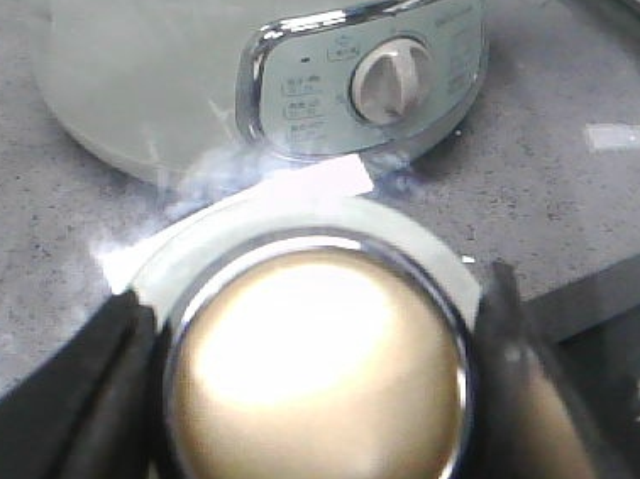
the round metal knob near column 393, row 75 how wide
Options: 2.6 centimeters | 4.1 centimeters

4.1 centimeters

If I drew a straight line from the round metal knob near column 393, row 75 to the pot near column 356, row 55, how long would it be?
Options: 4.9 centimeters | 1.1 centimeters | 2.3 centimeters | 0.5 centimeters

2.3 centimeters

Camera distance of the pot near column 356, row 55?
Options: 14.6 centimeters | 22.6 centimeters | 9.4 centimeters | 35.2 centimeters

35.2 centimeters

